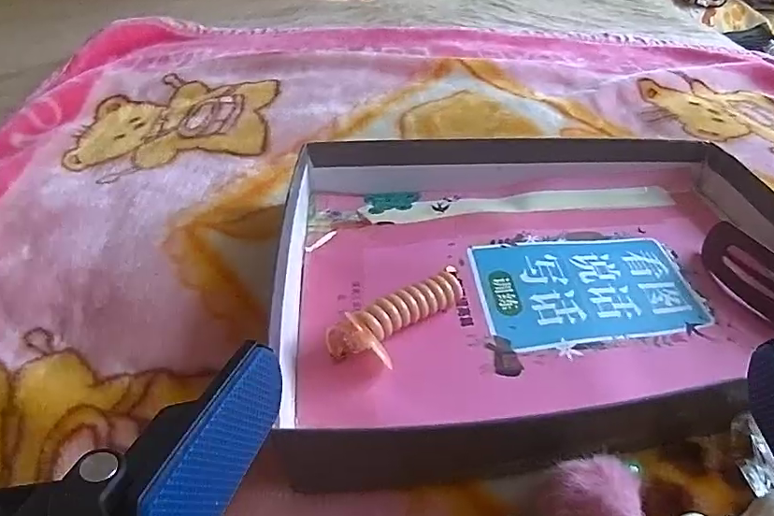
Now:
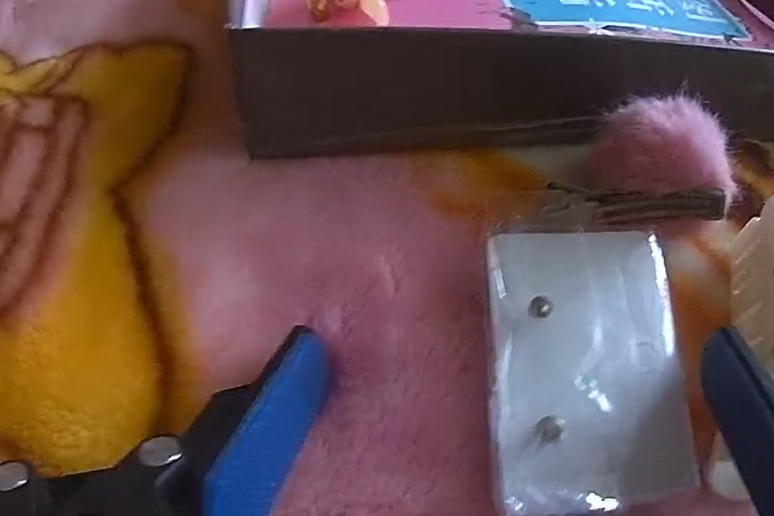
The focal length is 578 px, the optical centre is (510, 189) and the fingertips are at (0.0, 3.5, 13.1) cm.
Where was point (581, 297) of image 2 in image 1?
out of view
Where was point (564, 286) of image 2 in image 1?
out of view
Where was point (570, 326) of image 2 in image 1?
out of view
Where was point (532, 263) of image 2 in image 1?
out of view
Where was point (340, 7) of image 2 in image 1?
[354, 353]
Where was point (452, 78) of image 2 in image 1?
[433, 452]
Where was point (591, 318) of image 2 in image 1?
out of view
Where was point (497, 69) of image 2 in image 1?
[471, 443]
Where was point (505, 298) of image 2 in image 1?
out of view
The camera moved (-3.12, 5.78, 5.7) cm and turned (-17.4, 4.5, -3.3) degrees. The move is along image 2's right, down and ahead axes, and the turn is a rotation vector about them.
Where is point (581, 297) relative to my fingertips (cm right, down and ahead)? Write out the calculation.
Match in image 1: out of view, so can't triangulate
Depth by eye: about 12.3 cm
Right of the camera = (x - centre x) * depth / focal length = (581 - 510) * 12.3 / 578 = 1.5 cm
Down from the camera = (y - centre y) * depth / focal length = (297 - 189) * 12.3 / 578 = 2.3 cm
Offset = (right, down, depth) - fingertips = (1.5, 2.3, 12.3) - (0.0, 3.5, 13.1) = (1.5, -1.2, -0.8) cm
Would closing now pinch that exact spot? maybe
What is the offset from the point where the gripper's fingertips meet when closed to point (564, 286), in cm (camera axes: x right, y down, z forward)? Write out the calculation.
Match in image 1: out of view, so can't triangulate
Depth by eye: about 12.5 cm
Right of the camera = (x - centre x) * depth / focal length = (564 - 510) * 12.5 / 578 = 1.2 cm
Down from the camera = (y - centre y) * depth / focal length = (286 - 189) * 12.5 / 578 = 2.1 cm
Offset = (right, down, depth) - fingertips = (1.2, 2.1, 12.5) - (0.0, 3.5, 13.1) = (1.2, -1.4, -0.6) cm
Would closing now pinch that exact spot? maybe
